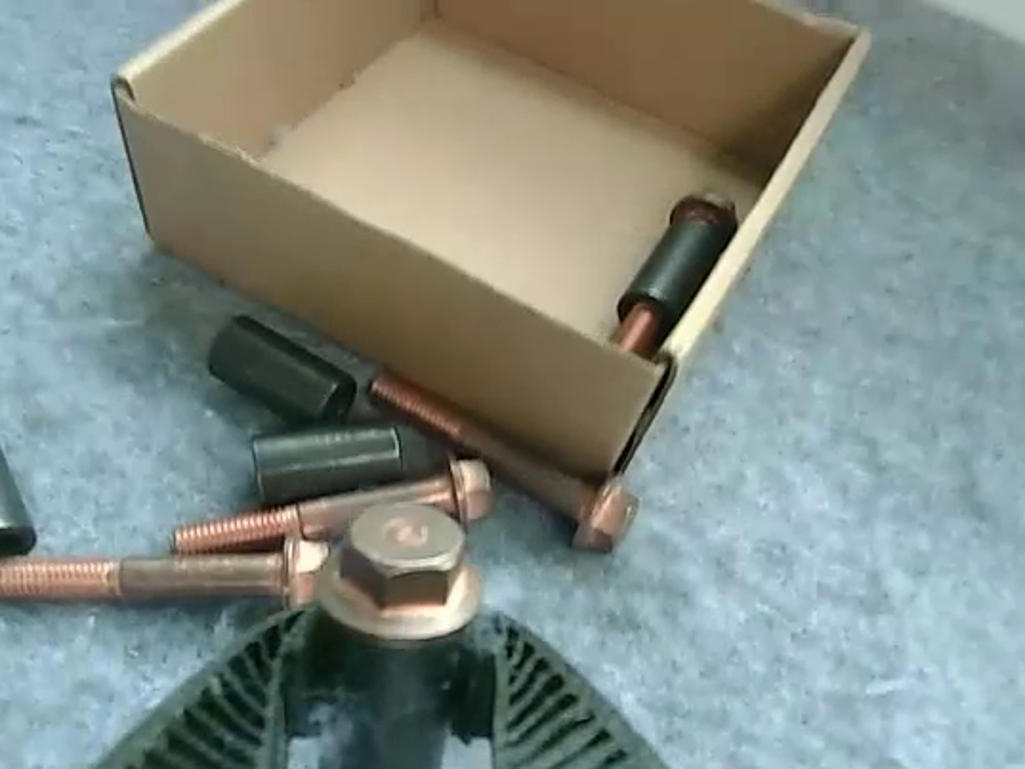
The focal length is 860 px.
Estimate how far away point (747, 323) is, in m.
0.256
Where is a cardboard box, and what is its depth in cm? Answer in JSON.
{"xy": [443, 180], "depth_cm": 27.3}
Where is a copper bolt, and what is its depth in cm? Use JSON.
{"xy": [460, 491], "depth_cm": 19.8}
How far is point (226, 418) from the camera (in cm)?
22.0
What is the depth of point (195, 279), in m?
0.243
